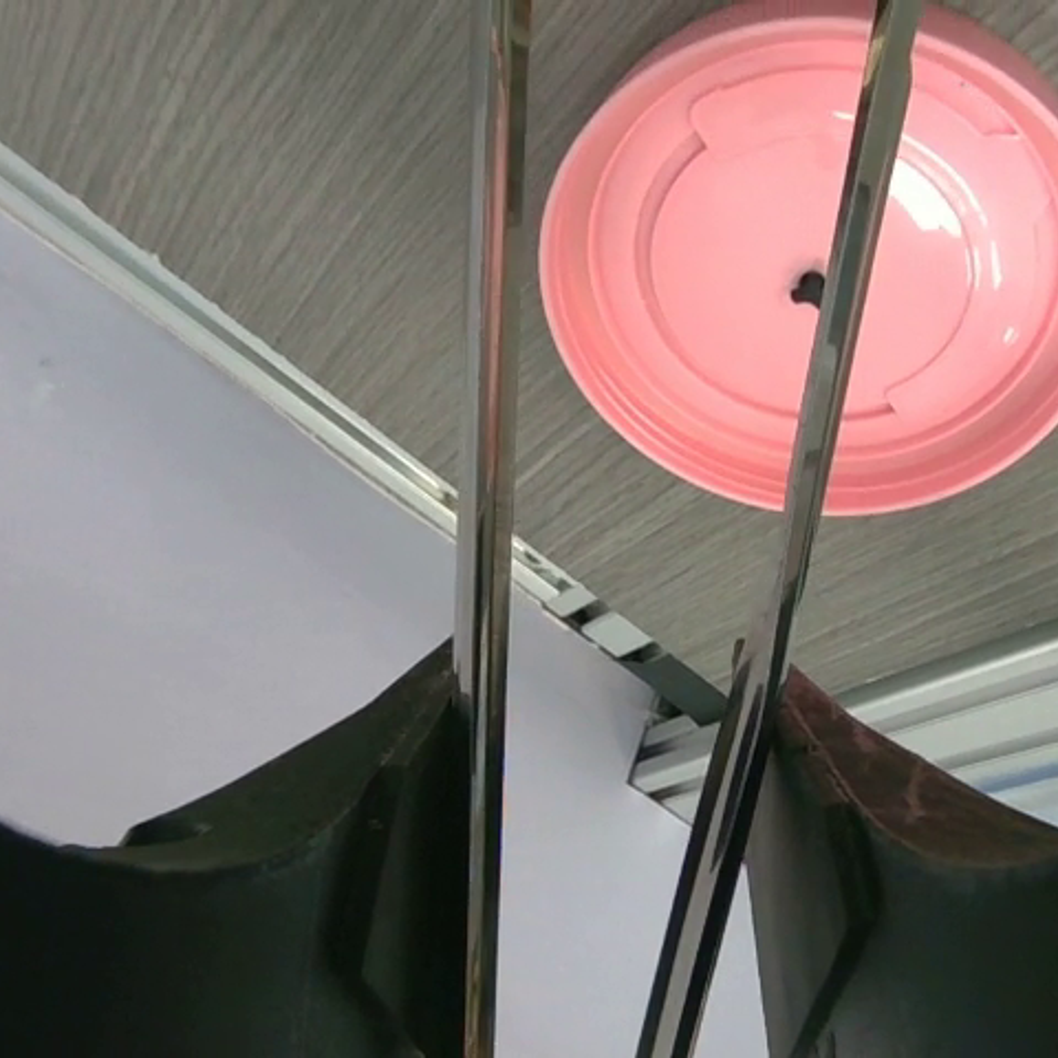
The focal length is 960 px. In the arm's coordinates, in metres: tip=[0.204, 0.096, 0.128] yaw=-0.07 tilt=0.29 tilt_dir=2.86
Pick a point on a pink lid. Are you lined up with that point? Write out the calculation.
Pink lid: pixel (686, 225)
Spot straight below the gripper: (749, 280)
Gap right in the image ≈ -0.016 m
Gap up in the image ≈ 0.012 m
Image right, in the arm's axes = (cos(yaw), sin(yaw)) = (cos(-0.07), sin(-0.07)) = (0.998, -0.070)
Image up, in the arm's axes = (-sin(yaw), cos(yaw)) = (0.070, 0.998)
Move = gap right * image right + gap up * image up = -0.016 * (0.998, -0.070) + 0.012 * (0.070, 0.998) = (-0.015, 0.013) m
New position = tip + move = (0.204, 0.096) + (-0.015, 0.013) = (0.189, 0.109) m
Distance to move = sqrt((-0.015)^2 + 0.013^2) = 0.01985 m
Lined up (within 0.02 m)? 0.01985 < 0.02, so yes
